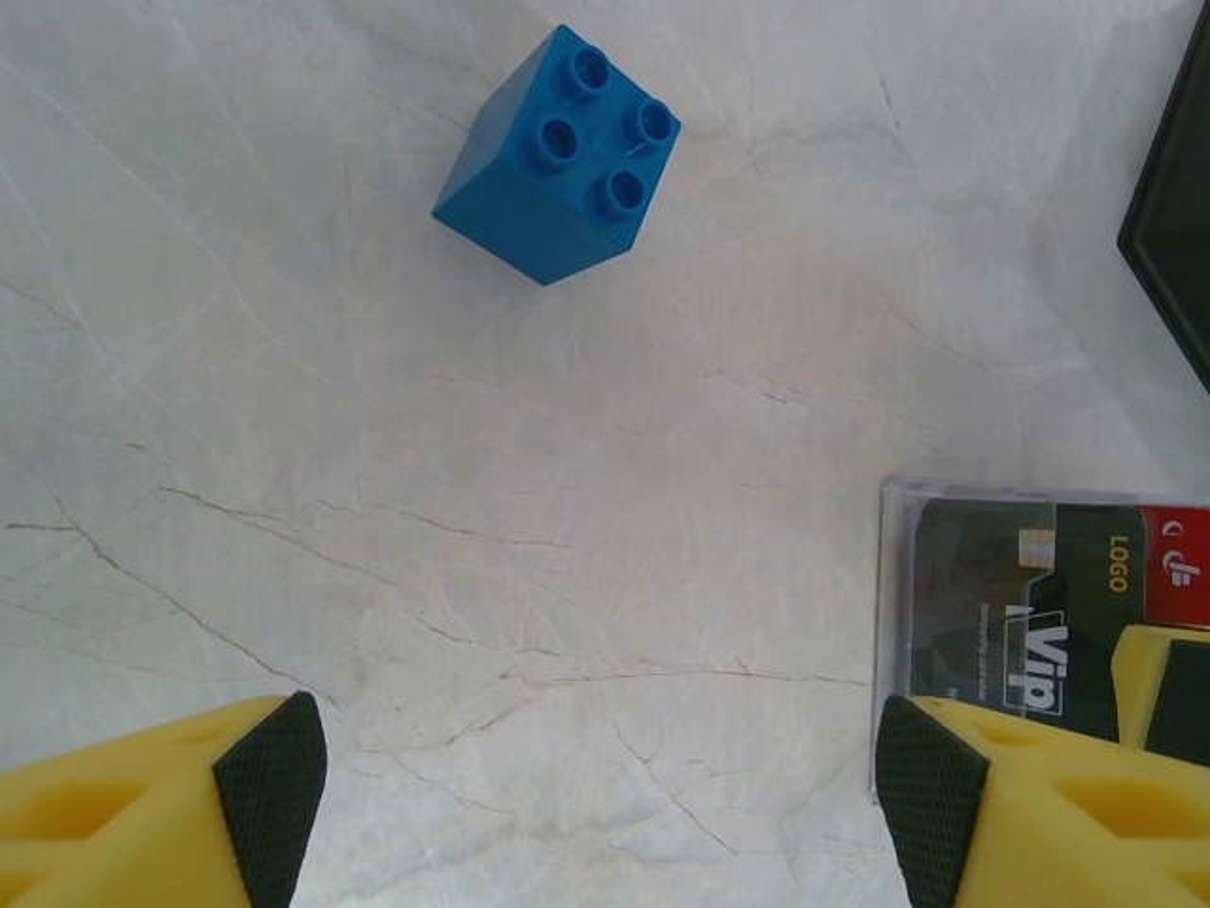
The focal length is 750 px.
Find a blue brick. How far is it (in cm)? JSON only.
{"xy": [560, 165], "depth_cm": 13.4}
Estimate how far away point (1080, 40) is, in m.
0.309
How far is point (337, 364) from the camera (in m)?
0.156
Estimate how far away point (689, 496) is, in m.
0.203
